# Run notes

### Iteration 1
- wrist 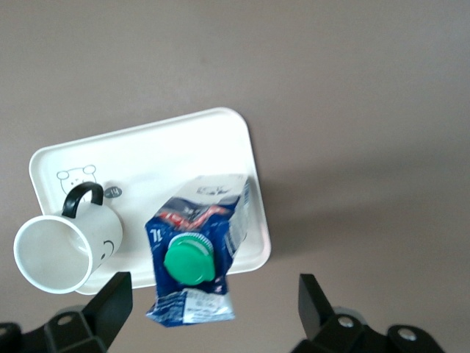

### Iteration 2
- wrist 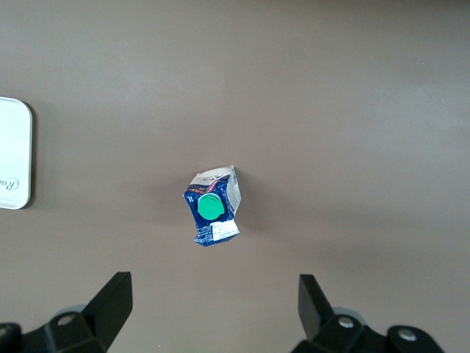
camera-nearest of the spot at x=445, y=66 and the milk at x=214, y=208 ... the milk at x=214, y=208
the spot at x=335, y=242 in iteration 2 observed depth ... 56.7 cm
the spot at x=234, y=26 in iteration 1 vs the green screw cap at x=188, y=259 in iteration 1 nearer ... the green screw cap at x=188, y=259 in iteration 1
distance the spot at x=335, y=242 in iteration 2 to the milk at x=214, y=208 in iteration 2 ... 31.8 cm
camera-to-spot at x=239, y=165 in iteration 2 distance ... 55.2 cm
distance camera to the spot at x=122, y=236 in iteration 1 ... 40.8 cm
